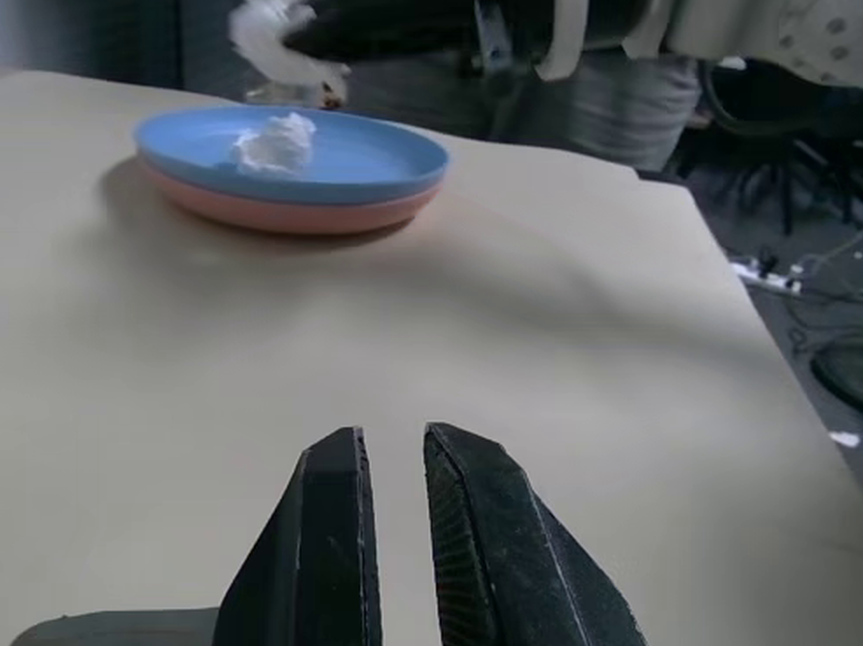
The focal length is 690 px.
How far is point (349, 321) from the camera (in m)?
0.305
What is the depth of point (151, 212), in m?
0.388
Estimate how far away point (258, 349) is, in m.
0.281
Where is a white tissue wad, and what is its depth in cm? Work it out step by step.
Location: (273, 151)
Edge pixels: (233, 145), (312, 145)
Apparent span = 312 - 233 = 79 px
Real span ≈ 5.1 cm
Distance from the camera = focal length × real span / apparent span = 690 × 5.1 / 79 = 44.5 cm
